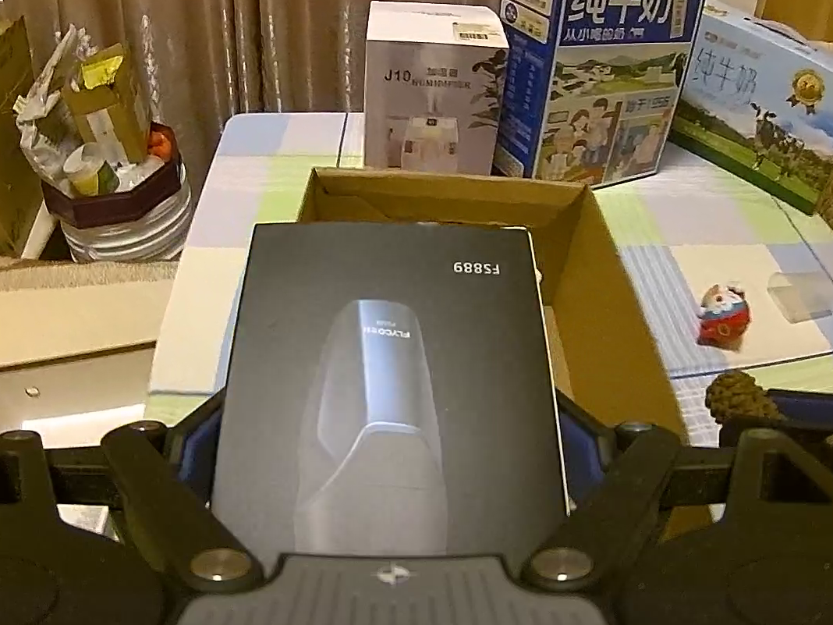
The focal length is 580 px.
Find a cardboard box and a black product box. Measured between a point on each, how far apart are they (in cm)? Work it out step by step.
Cardboard box: at (436, 62), depth ≈ 52.1 cm
Black product box: at (388, 418), depth ≈ 12.2 cm
Offset in the image plane ≈ 21.8 cm
Depth offset = 52.1 - 12.2 = 39.9 cm
Straight-line distance = √(offset in the image plane² + depth offset²) = √(21.8² + 39.9²) = 45.5 cm
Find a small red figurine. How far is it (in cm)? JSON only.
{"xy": [721, 309], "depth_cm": 45.9}
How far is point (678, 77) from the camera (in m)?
0.60
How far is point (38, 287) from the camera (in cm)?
86.5
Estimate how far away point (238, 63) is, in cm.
152.8
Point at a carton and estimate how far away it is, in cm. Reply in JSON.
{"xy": [769, 105], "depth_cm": 63.1}
